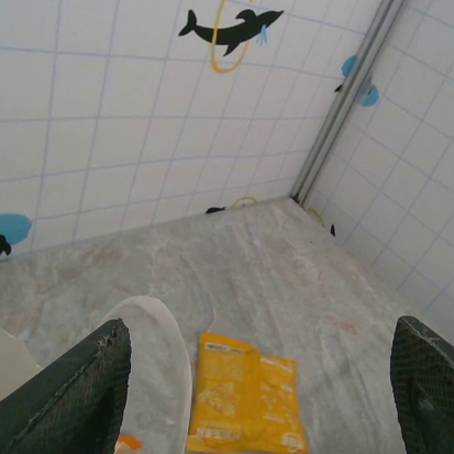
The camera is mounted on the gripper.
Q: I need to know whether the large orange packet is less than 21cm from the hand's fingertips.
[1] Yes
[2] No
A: 2
